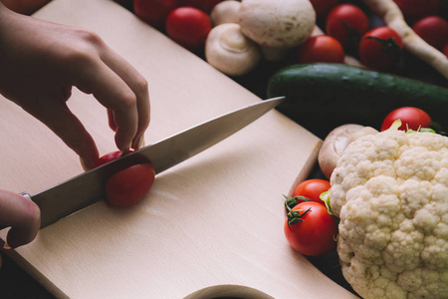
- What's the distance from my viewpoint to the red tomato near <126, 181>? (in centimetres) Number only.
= 47.0
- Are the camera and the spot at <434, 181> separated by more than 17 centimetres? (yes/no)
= yes
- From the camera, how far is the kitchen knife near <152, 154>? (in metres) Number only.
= 0.482
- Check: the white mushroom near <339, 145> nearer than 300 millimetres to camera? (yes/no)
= no
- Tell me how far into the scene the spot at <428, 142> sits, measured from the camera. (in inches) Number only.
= 17.4
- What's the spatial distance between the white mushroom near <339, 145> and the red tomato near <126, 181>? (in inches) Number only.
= 6.4
